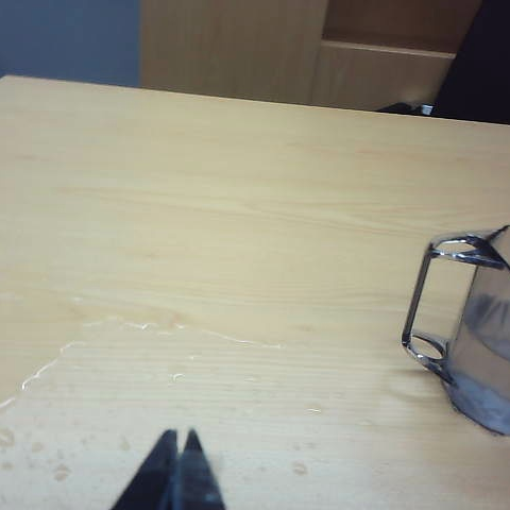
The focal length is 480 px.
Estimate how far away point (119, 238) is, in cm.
42.8
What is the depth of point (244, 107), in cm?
81.3
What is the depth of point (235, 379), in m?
0.30
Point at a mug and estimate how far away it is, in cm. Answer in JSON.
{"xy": [494, 330], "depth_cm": 25.5}
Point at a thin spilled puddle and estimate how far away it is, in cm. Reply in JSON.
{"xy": [7, 384], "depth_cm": 28.2}
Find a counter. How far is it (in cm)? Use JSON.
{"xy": [199, 191], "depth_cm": 52.4}
